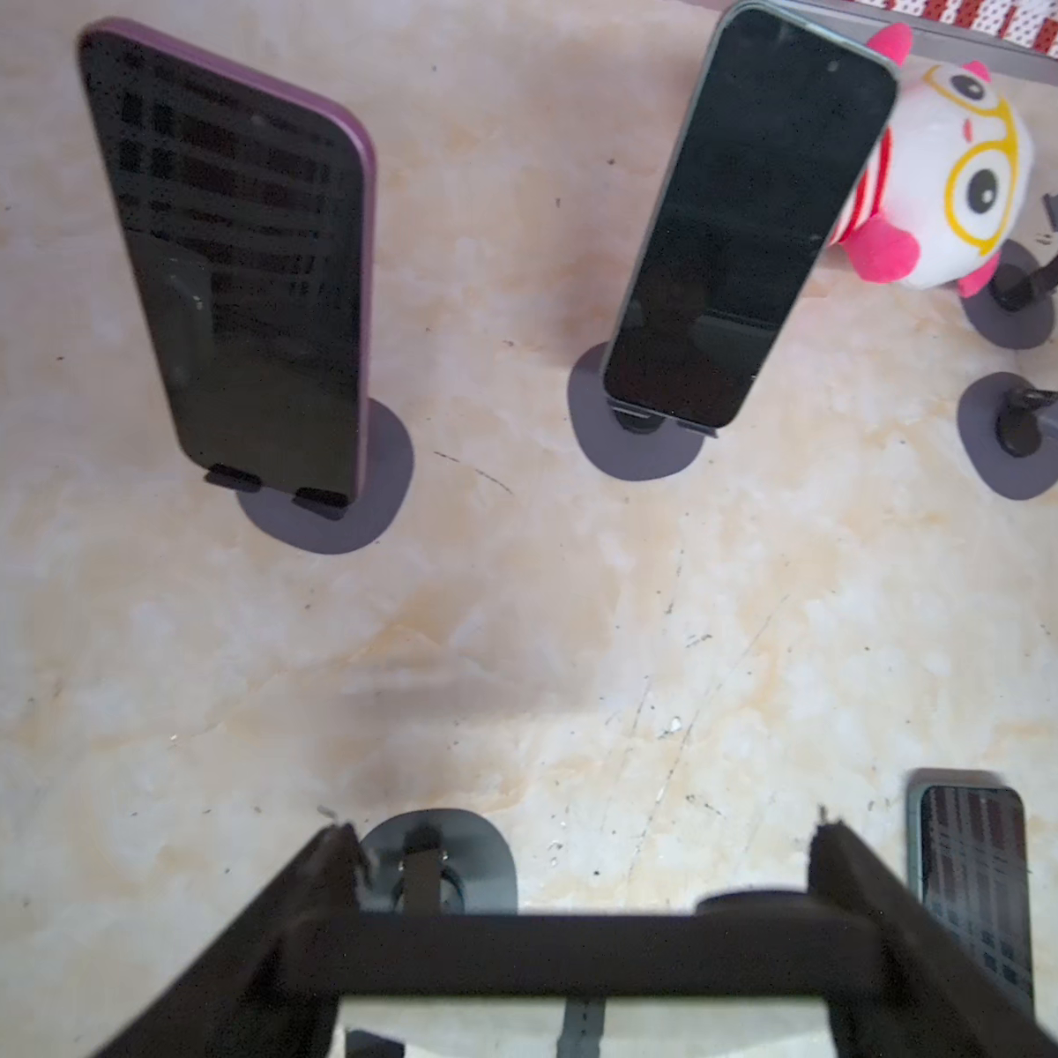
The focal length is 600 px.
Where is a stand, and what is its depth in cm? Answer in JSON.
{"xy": [637, 446], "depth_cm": 34.8}
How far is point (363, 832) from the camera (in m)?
0.28
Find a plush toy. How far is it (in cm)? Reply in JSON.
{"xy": [926, 222], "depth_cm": 35.0}
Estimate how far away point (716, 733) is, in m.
0.33
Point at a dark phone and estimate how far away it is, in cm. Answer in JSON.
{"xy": [972, 843], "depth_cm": 33.5}
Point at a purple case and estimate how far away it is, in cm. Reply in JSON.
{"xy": [227, 71], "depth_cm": 14.4}
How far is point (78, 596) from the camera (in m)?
0.28
